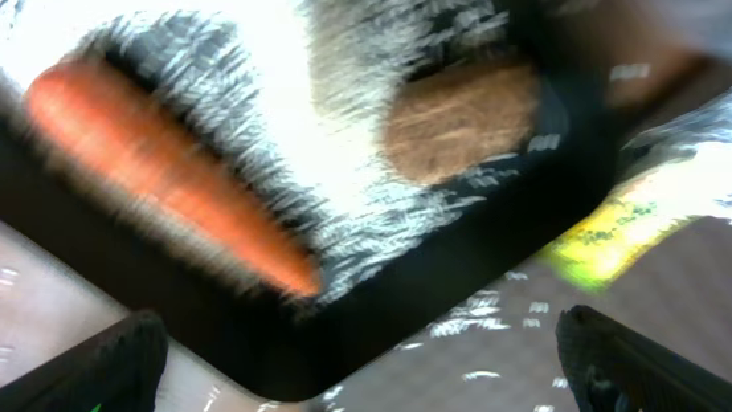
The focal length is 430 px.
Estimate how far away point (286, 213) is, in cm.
19.6
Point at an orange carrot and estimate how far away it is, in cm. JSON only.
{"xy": [93, 117], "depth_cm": 14.5}
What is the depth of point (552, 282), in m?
0.23
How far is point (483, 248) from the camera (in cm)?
19.0
